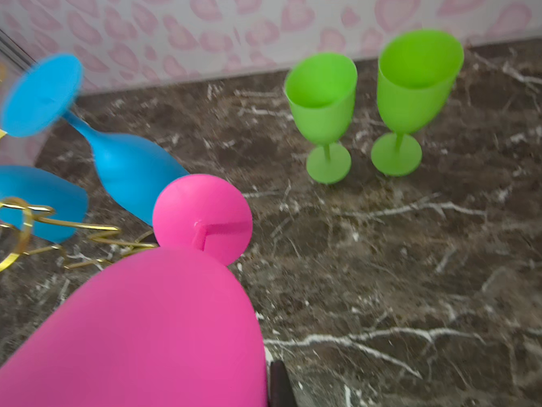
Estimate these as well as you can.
<question>Would an on-camera flash light the thin blue disc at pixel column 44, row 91 more strongly than the green cup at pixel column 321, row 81?</question>
<answer>Yes</answer>
<question>If the thin blue disc is towed to the right on screen, is it being pulled toward the green cup?</question>
<answer>Yes</answer>
<question>Relative to the thin blue disc, is the camera's pointing error a rightward one?</question>
<answer>Yes</answer>
